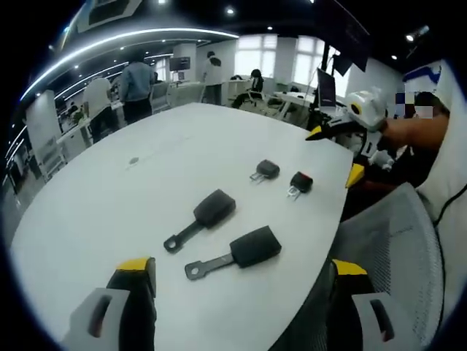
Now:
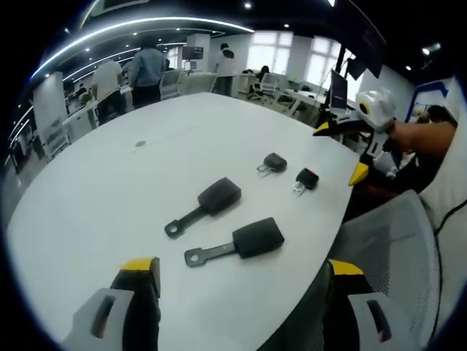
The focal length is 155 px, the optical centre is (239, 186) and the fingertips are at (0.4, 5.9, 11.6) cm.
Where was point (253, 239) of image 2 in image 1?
[251, 249]
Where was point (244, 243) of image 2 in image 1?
[241, 253]
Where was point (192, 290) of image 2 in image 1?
[194, 302]
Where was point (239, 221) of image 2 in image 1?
[236, 231]
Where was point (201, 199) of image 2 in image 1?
[197, 213]
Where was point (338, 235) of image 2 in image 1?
[336, 237]
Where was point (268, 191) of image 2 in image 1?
[262, 199]
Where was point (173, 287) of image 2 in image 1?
[175, 299]
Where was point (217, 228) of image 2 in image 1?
[214, 240]
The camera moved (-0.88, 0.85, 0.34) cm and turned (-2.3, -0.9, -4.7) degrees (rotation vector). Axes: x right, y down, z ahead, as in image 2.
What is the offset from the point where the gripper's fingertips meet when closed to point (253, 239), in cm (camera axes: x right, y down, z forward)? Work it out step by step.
Same point in image 1: (251, 249)
Lens distortion: small
With the camera's turn undone = (251, 249) rotated by (2.3, 0.9, 4.7) degrees = (248, 243)
Shift in x = 248 − 253 = -5 px, too small to triangulate
Estimated depth ≈ 22.6 cm
Right of the camera ≈ 2.2 cm
Down from the camera ≈ 8.1 cm
From the fingertips = (right, down, depth) − fingertips = (2.2, 8.1, 22.6) − (0.4, 5.9, 11.6) = (1.8, 2.2, 11.0) cm
Between the fingers? no
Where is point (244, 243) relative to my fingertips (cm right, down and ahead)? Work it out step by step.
Same point in image 1: (241, 253)
Lens distortion: small
With the camera's turn undone = (241, 253) rotated by (2.3, 0.9, 4.7) degrees = (238, 246)
Shift in x = 238 − 244 = -6 px, too small to triangulate
Estimated depth ≈ 22.1 cm
Right of the camera ≈ 0.7 cm
Down from the camera ≈ 8.4 cm
From the fingertips = (right, down, depth) − fingertips = (0.7, 8.4, 22.1) − (0.4, 5.9, 11.6) = (0.3, 2.5, 10.5) cm
Between the fingers? no
